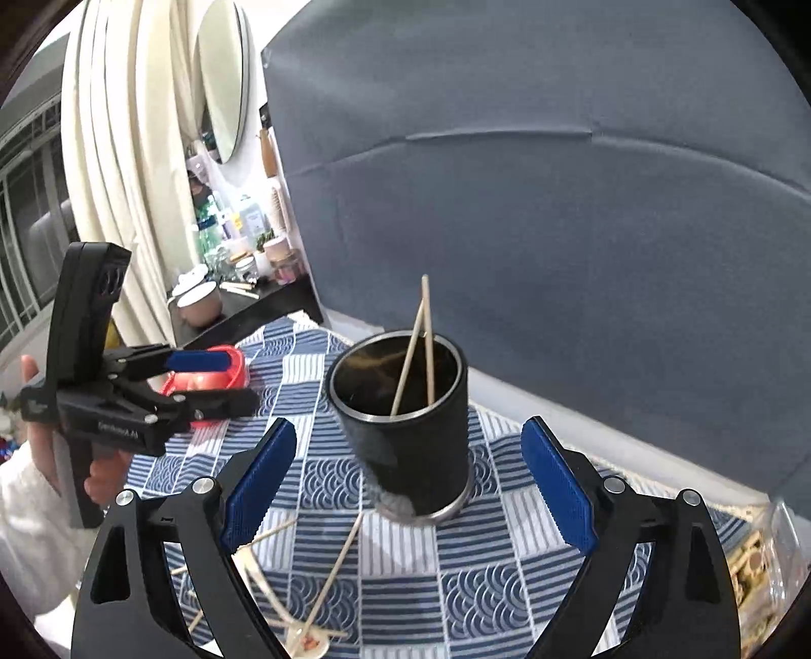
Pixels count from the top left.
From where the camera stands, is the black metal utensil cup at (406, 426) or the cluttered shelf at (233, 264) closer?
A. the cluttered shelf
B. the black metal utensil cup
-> B
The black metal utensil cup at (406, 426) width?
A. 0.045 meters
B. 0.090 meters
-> B
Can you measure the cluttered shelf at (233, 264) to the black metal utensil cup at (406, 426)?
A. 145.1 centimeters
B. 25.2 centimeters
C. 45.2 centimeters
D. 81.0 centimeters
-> D
